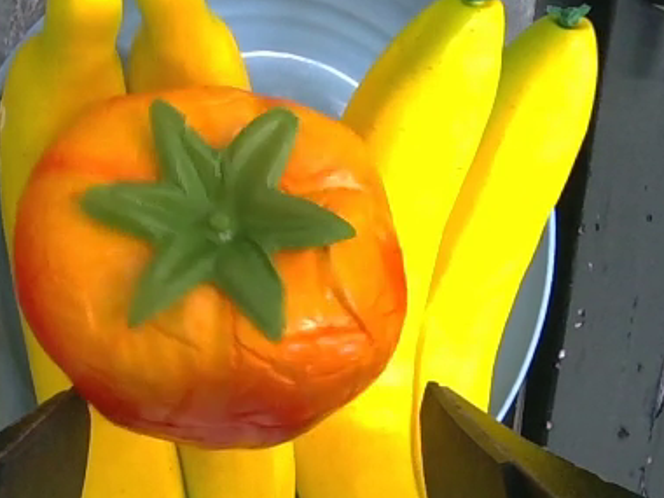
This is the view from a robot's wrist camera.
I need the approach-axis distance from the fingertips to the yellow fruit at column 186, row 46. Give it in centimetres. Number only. 5.6
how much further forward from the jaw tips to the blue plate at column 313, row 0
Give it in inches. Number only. 5.0
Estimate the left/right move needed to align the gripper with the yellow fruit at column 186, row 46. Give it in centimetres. left: 1.5
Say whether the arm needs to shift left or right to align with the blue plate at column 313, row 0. right
